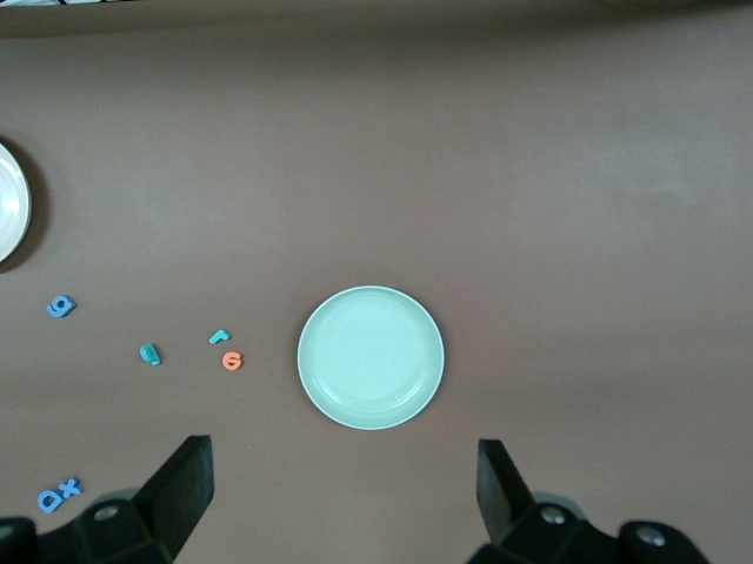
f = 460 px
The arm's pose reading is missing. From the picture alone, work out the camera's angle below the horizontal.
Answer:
About 86°.
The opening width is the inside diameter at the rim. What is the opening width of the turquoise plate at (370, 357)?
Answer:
About 18.7 centimetres.
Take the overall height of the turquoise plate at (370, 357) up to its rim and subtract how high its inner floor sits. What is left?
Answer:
About 1.8 centimetres.
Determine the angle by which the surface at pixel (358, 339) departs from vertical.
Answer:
About 88°.
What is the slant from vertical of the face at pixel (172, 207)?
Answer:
About 90°.
